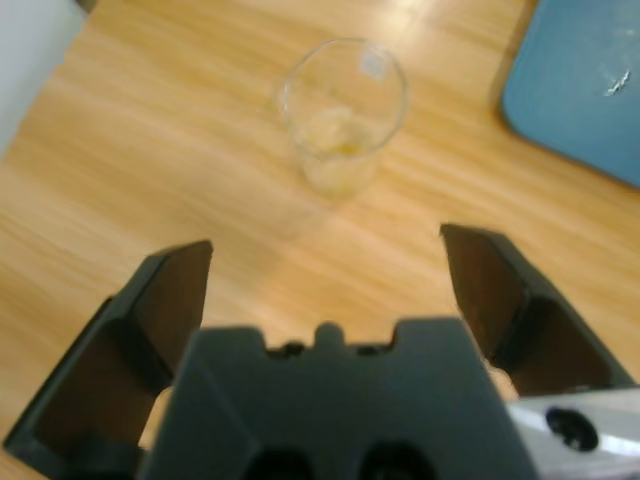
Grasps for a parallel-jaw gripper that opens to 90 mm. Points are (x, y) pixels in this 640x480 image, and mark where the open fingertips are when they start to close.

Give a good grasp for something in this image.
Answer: [[291, 178], [395, 154]]

